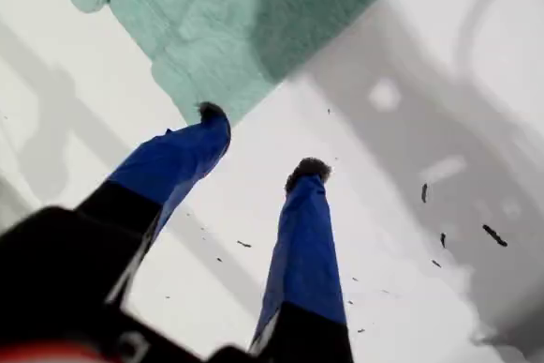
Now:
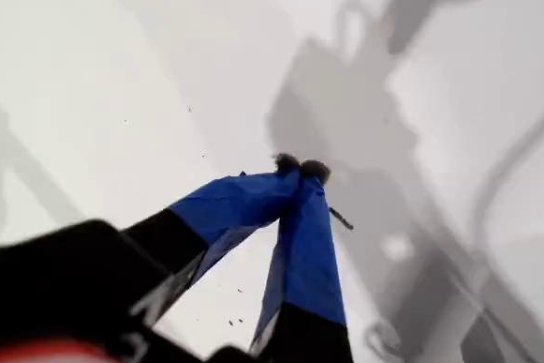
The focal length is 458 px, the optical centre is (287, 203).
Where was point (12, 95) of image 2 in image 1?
[77, 59]
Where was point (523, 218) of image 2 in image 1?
out of view
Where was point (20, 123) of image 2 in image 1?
[87, 91]
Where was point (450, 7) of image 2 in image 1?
out of view
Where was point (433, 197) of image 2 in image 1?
out of view
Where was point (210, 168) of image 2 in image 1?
[346, 166]
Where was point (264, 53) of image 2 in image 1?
[447, 58]
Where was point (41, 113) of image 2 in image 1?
[120, 84]
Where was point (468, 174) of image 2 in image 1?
out of view
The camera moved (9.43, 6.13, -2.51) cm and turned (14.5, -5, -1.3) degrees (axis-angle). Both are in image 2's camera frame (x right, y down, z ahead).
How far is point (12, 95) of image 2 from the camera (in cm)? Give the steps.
Match in image 1: (77, 59)
Lens distortion: small
With the camera's turn undone = (77, 59) rotated by (-14.5, 5, 1.3) degrees = (134, 178)
Disparity in x = 134 − 12 = 122 px
Pixels from centre = 134 − 287 = -153 px
Depth = (focal length × move right − pixels from centre × move ahead) ÷ disparity = (458 × 9.43 − (-153) × (-2.51)) ÷ 122 = (4318.94 − 384.03) ÷ 122 = 3934.91 ÷ 122 = 32.3 cm
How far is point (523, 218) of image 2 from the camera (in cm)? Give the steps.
Match in image 1: out of view, so can't triangulate
Depth ≈ 18.6 cm
